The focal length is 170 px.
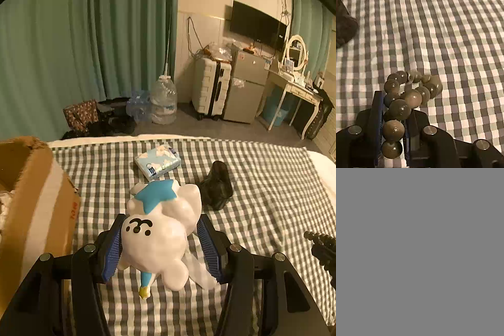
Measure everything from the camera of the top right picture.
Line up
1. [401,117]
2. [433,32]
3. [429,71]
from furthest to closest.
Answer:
[433,32] → [429,71] → [401,117]

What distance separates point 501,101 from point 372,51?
0.19 meters

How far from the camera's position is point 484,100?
0.670 ft

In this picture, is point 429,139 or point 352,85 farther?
point 352,85

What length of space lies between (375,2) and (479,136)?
10.41 inches

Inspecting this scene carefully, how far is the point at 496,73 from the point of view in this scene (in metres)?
0.22

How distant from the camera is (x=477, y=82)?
0.698ft

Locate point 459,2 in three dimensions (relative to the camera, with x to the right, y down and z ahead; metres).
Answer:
(0.071, -0.133, 0.263)

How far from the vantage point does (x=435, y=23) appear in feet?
0.82

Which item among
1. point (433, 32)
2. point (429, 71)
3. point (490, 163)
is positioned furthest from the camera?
point (433, 32)

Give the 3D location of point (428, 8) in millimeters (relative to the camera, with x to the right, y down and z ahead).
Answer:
(17, -120, 261)

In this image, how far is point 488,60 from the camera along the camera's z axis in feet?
0.73

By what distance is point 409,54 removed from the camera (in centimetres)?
22.8

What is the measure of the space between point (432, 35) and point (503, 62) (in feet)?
0.36

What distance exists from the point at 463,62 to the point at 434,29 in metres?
0.07

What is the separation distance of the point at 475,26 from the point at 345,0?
24.2 centimetres

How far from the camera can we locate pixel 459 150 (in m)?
0.08

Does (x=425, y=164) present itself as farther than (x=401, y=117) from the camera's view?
No

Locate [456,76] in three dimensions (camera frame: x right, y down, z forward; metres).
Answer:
(0.046, -0.008, 0.216)

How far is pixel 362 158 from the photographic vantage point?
0.221 ft

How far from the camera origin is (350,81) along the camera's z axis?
0.22m

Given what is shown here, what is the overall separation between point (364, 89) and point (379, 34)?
90mm
